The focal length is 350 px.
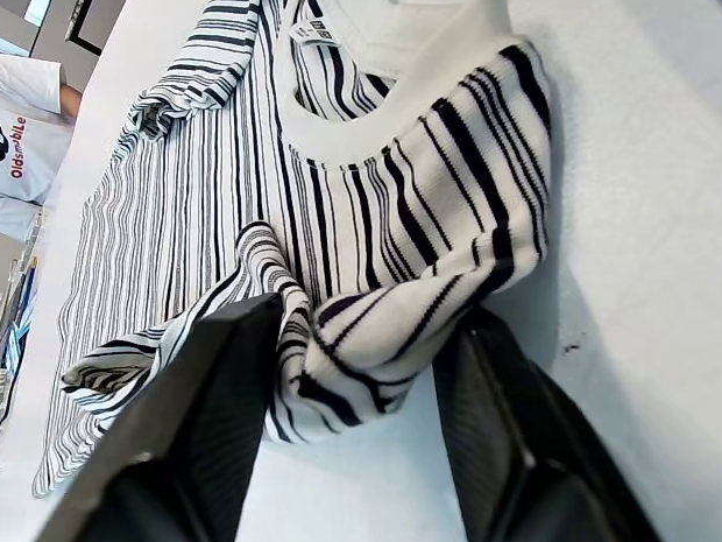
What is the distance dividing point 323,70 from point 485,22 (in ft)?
0.290

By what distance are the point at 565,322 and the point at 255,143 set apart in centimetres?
17.2

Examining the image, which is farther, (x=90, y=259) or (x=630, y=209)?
(x=90, y=259)

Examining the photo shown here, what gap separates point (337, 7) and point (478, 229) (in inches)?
5.13

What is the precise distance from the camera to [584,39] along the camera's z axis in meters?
0.095

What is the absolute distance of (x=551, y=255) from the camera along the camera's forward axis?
80 mm

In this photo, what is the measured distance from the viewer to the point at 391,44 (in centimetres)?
13.3

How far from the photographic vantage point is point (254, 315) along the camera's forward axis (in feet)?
0.240

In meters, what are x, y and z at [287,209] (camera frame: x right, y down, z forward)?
(-0.031, -0.025, 0.147)

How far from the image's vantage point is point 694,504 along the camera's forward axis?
6.2cm

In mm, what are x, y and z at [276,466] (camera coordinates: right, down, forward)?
(-32, 74, 130)

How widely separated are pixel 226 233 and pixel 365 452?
0.451 ft

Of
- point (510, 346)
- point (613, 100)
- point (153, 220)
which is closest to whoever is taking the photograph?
point (510, 346)

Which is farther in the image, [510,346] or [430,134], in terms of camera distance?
[430,134]

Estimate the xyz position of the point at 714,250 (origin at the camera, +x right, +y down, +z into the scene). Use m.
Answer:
(0.070, -0.004, 0.069)

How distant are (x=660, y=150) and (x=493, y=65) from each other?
4.2cm

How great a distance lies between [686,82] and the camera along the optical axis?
0.079 metres

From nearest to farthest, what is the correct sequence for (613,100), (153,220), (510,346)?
(510,346), (613,100), (153,220)

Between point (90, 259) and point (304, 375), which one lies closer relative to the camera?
point (304, 375)

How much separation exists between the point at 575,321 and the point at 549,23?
3.35 inches

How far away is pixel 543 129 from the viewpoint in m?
0.083

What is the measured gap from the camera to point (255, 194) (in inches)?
6.80

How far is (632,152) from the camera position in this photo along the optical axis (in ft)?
0.268
